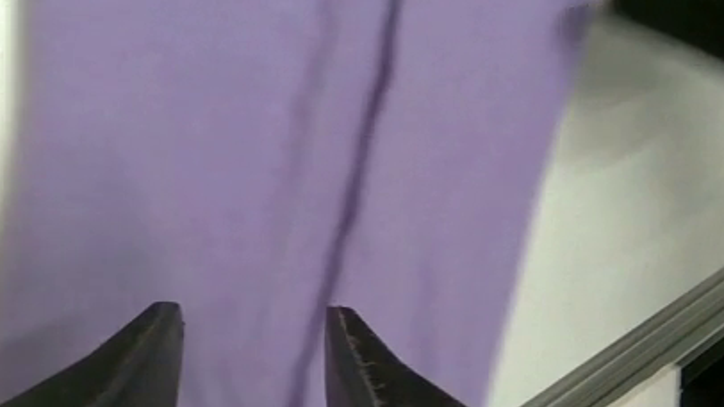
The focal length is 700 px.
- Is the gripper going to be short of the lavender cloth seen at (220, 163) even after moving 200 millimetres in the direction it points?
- no
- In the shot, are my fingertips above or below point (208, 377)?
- above
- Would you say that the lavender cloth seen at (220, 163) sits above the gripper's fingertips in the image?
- yes
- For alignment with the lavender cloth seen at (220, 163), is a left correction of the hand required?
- yes
